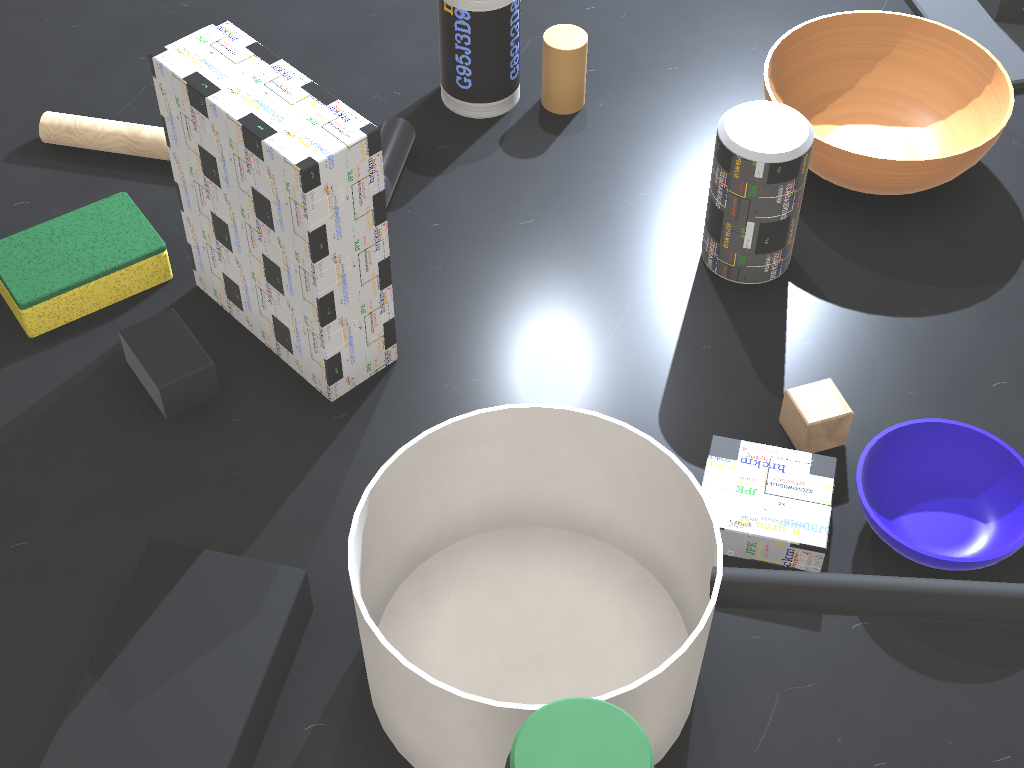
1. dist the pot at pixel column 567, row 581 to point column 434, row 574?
3 inches
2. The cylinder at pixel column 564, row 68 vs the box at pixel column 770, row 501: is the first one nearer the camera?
no
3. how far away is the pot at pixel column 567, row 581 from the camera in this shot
36 inches
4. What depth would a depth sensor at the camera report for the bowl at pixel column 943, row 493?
38 inches
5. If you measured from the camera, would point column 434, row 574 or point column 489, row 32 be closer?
point column 434, row 574
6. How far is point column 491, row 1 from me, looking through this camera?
45 inches
